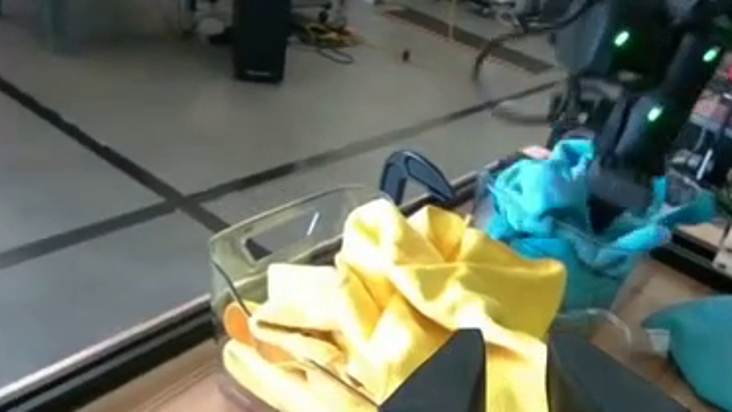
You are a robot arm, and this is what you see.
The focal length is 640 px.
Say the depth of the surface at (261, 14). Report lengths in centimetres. 351.9 cm
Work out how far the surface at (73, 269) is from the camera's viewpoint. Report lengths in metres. 1.951 m
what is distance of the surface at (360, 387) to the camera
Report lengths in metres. 0.354 m
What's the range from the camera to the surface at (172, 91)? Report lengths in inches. 129.1 in
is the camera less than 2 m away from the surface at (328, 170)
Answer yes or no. no
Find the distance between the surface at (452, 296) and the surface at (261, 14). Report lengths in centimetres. 336.4 cm
